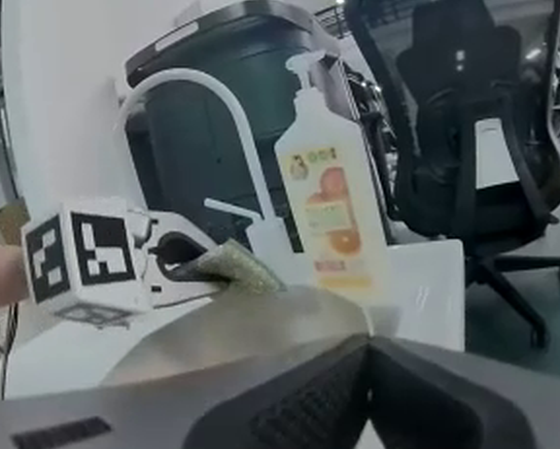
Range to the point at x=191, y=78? ~37.6 centimeters
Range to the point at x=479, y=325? ~78.9 centimeters
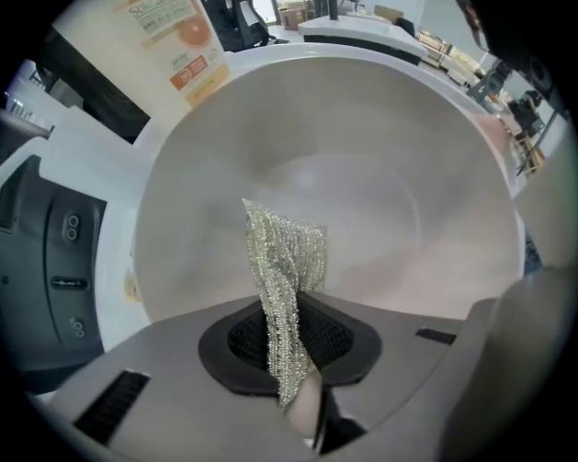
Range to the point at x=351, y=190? ~14.7 centimeters
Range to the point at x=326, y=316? ~6.8 centimeters
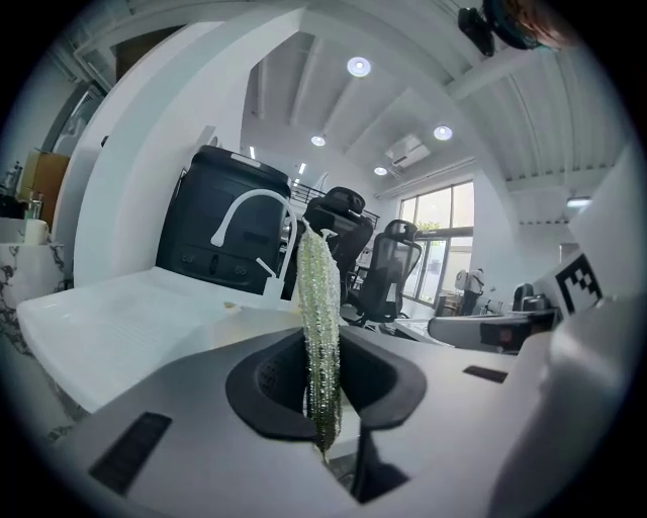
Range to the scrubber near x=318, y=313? ~7.8 centimeters
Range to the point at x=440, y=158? ~372.6 centimeters
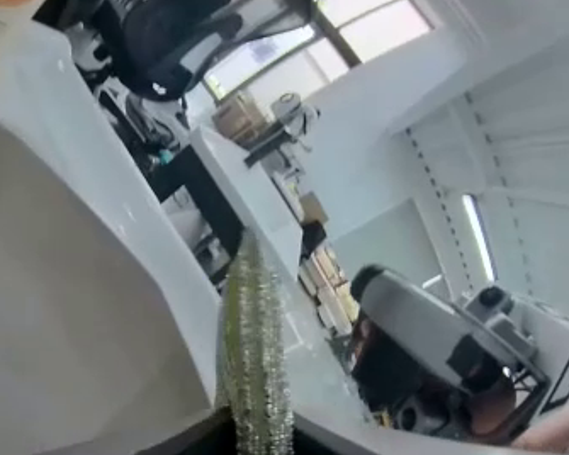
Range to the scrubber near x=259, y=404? ~6.7 centimeters
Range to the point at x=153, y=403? ~11.1 centimeters
